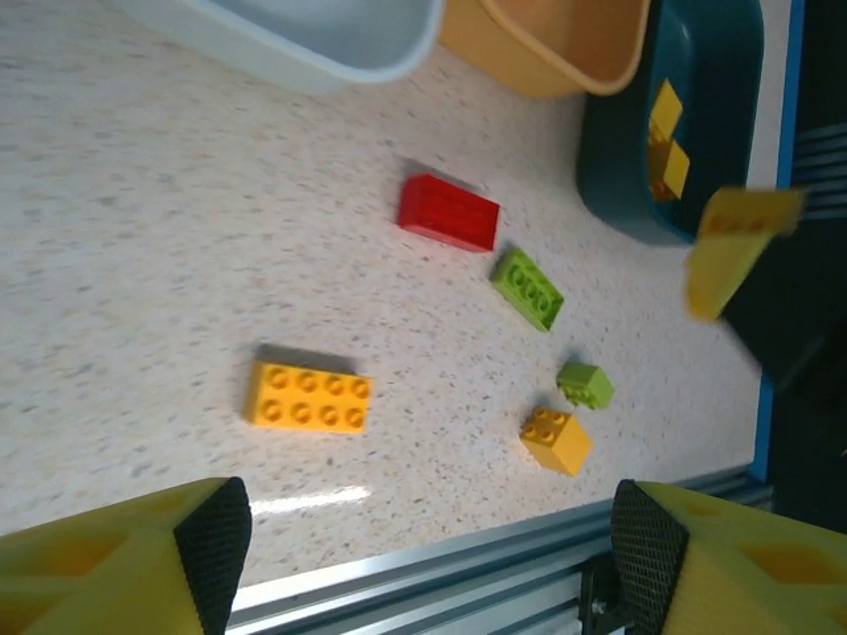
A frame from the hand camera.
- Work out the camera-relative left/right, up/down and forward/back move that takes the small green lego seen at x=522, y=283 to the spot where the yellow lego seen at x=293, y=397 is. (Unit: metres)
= 0.137 to the left, then 0.065 down, then 0.107 back
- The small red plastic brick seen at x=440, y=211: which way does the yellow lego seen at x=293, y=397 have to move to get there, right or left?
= right
